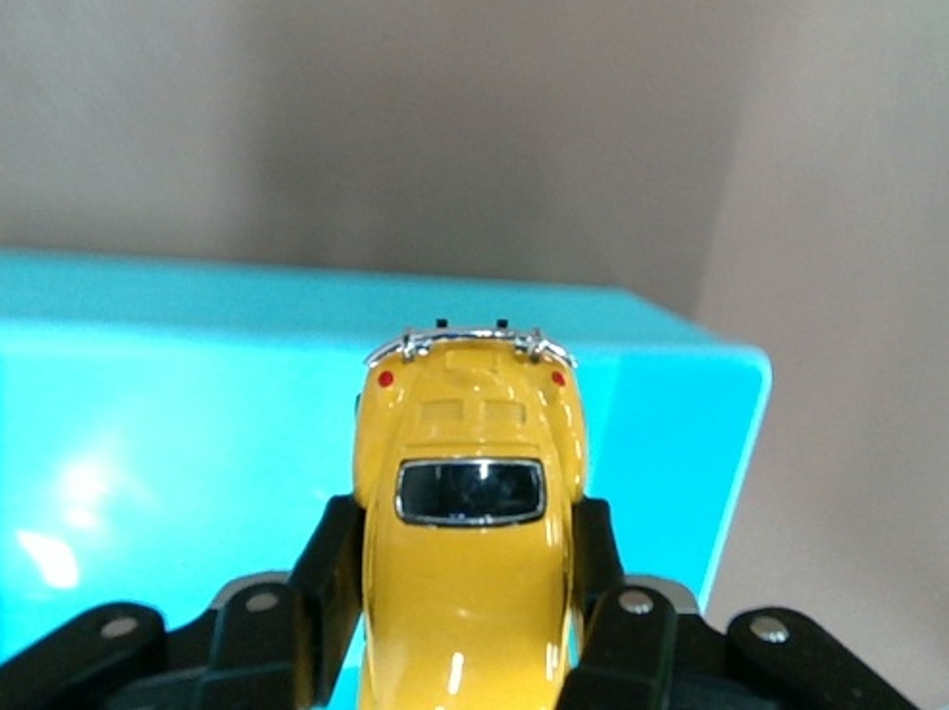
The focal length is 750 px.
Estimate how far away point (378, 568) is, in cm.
13.2
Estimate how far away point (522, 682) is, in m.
0.13
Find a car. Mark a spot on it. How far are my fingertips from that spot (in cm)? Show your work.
Where the fingertips would meet: pixel (467, 538), depth ≈ 16.4 cm
Car: pixel (470, 516), depth ≈ 13.2 cm
Forward = object depth - fingertip depth = 13.2 - 16.4 = -3.2 cm
Right of the fingertips ≈ 0.3 cm
Down from the fingertips ≈ -1.6 cm
Total distance = √(forward² + right² + down²) = √((-3.2)² + 0.3² + (-1.6)²) = 3.6 cm
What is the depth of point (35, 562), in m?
0.31
